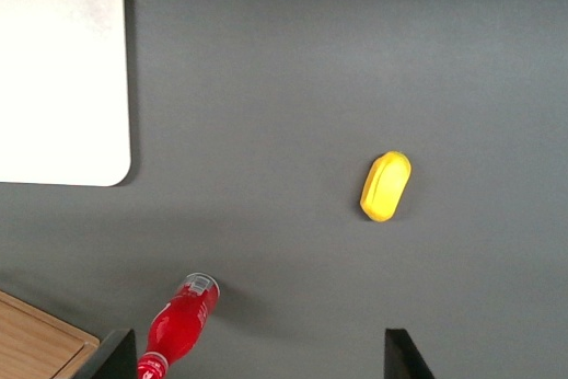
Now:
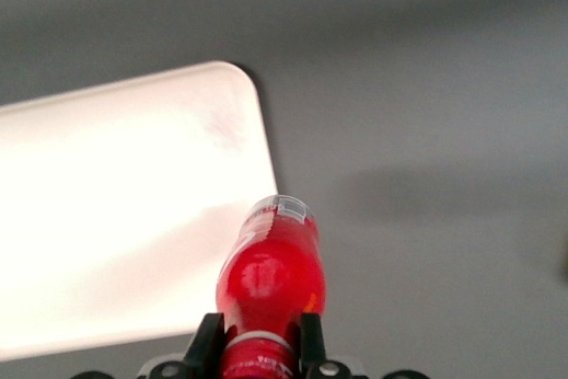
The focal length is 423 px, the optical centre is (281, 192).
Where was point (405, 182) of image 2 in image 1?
[233, 94]
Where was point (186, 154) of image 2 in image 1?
[62, 31]
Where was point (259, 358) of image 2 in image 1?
moved
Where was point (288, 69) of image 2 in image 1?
out of view
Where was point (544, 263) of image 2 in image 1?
[340, 192]
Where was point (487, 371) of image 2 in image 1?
[282, 281]
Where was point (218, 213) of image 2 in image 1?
[79, 86]
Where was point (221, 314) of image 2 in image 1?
on the gripper
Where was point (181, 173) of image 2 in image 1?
[55, 46]
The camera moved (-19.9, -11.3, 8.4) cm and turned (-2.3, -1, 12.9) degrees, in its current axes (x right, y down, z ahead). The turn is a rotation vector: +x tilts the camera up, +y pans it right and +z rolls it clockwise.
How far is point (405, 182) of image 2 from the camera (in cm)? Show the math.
In image 1: (233, 94)
Lens distortion: small
Corrected for the turn = (233, 94) rotated by (2.3, 1, -12.9) degrees = (217, 89)
Shift in x = 217 - 405 = -188 px
Pixels from centre = 217 - 281 = -64 px
Depth = (focal length * move right - pixels from centre * move ahead) / shift = (423 * (-19.9) - (-64) * 8.4) / (-188) = (-8417.7 - (-537.6)) / (-188) = -7880.1 / (-188) = 41.9 cm
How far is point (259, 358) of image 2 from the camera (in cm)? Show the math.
In image 1: it moved, so can't triangulate
Depth by eye: about 12.5 cm
